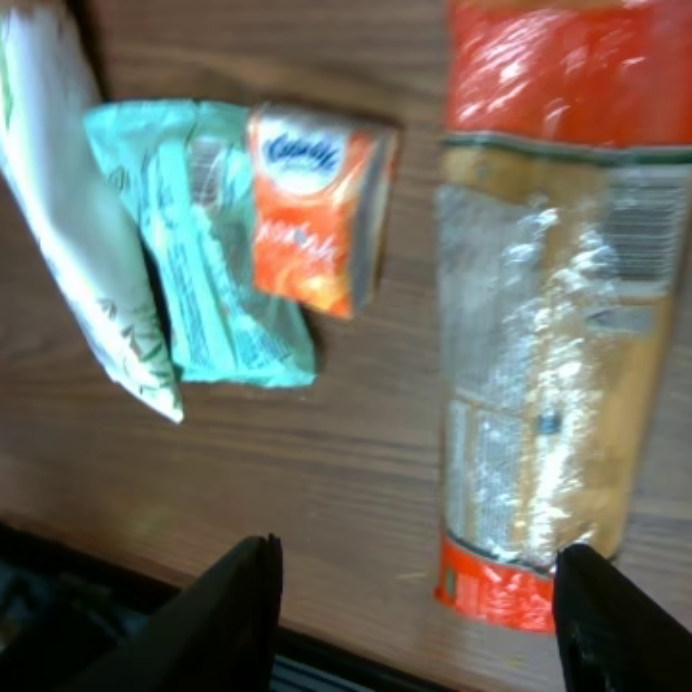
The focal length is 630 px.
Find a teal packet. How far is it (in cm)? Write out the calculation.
Location: (170, 150)
Edges: (161, 101), (239, 380)
Span in the image = √((239 − 161)² + (380 − 101)²) = 290 px
True span ≈ 12.2 cm
Distance from the camera = focal length × true span / span in the image = 630 × 12.2 / 290 = 26.5 cm
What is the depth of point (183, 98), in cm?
25.9
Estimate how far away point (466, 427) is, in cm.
25.0
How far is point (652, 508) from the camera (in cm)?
28.4
